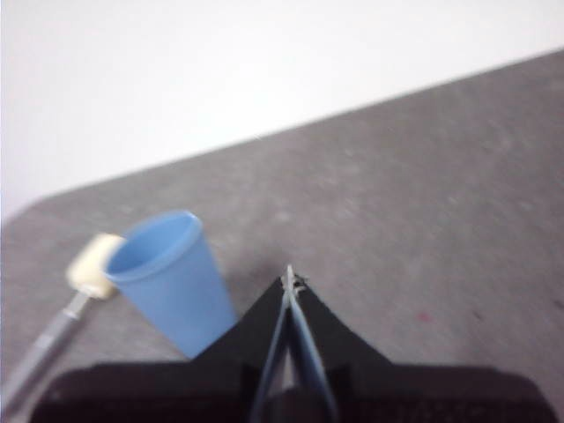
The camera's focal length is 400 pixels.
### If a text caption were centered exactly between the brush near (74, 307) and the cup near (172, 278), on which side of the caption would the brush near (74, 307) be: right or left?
left

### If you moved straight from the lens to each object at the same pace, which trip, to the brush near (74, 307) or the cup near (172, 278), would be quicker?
the cup

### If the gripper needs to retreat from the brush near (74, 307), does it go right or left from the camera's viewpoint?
right

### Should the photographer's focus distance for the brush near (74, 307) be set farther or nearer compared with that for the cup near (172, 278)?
farther

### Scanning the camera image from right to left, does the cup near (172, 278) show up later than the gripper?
yes

